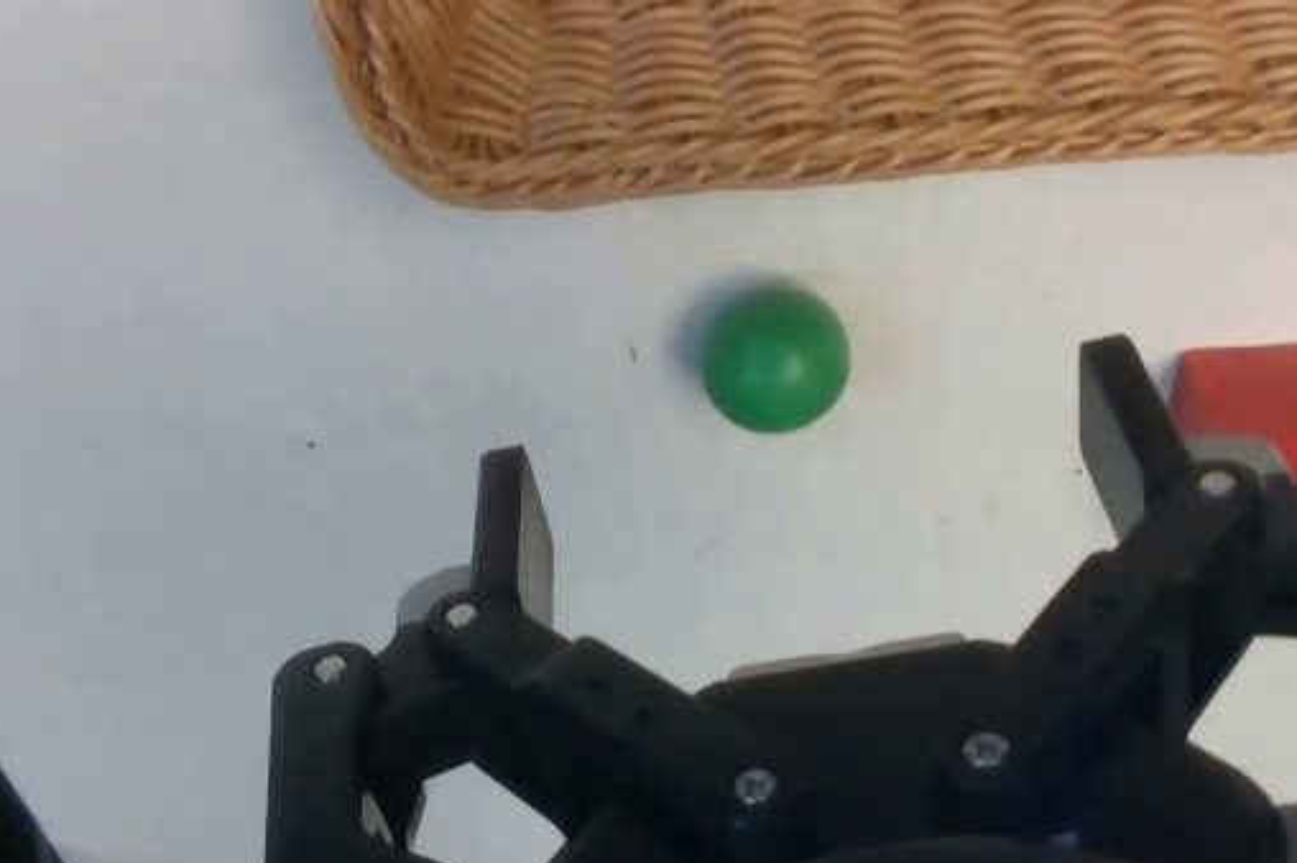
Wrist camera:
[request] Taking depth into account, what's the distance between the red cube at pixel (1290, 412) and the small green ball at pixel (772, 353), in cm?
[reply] 15cm
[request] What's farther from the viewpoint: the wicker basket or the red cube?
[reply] the red cube
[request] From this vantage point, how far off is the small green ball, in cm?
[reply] 44cm
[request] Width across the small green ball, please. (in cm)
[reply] 4cm
